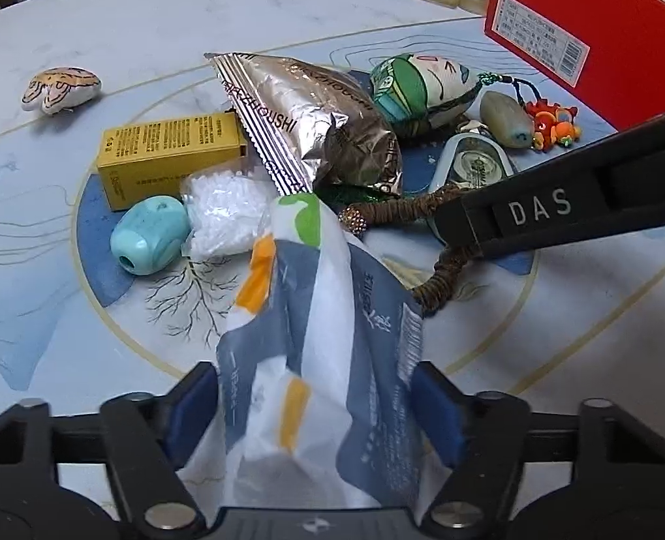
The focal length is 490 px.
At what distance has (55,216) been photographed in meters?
0.230

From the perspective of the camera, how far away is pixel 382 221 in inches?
9.21

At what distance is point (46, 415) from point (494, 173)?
0.230m

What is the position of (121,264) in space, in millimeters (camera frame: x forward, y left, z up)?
(203, 94, 2)

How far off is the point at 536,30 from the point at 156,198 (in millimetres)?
319

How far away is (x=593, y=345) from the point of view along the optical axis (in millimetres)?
202

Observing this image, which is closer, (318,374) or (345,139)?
(318,374)

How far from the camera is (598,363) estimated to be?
19.7 cm

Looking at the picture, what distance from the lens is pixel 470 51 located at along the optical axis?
36.9 cm

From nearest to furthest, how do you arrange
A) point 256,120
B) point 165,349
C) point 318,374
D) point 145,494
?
point 145,494, point 318,374, point 165,349, point 256,120

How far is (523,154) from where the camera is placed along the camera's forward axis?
0.284 metres

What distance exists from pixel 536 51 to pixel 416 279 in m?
0.257

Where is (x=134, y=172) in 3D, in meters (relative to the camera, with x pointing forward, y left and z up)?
(0.221, 0.096, 0.047)

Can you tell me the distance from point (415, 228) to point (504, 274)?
0.162 feet

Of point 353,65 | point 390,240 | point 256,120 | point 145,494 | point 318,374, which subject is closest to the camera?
point 145,494

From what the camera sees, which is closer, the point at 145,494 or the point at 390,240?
the point at 145,494

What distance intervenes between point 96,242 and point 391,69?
188mm

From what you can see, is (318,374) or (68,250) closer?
(318,374)

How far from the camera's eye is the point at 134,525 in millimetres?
58

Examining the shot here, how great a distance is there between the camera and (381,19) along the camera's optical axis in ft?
1.301

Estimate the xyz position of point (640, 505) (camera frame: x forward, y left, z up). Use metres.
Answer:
(0.056, -0.046, -0.035)

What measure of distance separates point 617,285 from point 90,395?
0.834 ft

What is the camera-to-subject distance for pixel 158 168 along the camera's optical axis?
0.224 metres
